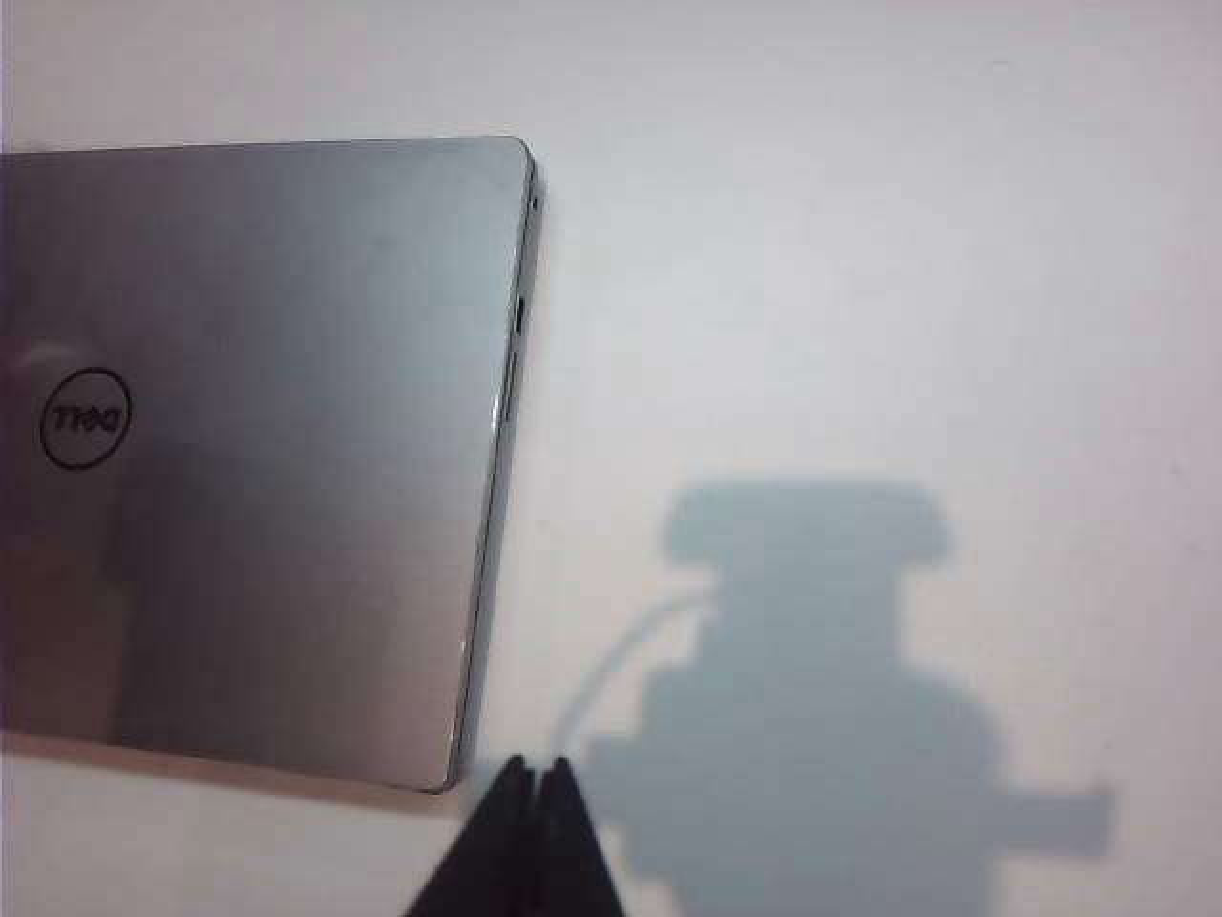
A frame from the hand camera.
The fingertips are 19.1 cm off the table.
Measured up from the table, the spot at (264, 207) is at 2.1 cm.
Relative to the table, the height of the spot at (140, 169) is 2.2 cm.
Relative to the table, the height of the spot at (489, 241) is 2.1 cm.
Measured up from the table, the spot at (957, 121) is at 0.0 cm.
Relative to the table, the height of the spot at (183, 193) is 2.2 cm.
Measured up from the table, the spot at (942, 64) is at 0.0 cm.
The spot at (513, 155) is 2.1 cm above the table.
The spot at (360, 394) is 2.0 cm above the table.
